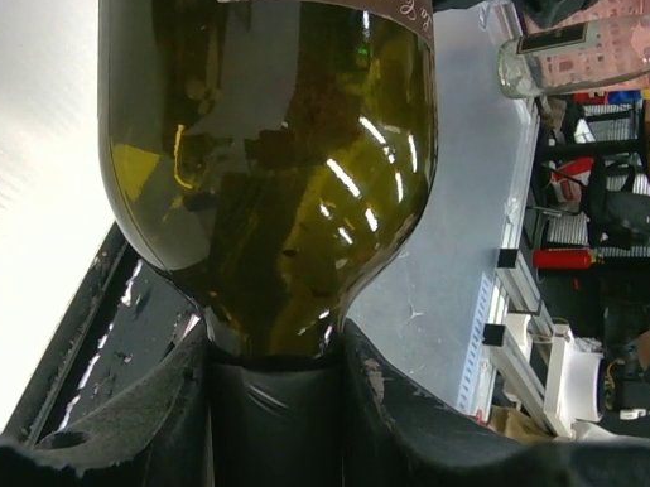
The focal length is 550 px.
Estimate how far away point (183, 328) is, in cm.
31.1
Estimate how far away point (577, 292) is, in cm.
418.6
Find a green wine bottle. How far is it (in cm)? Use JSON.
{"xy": [269, 93], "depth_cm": 9.1}
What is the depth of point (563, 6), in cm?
15.9
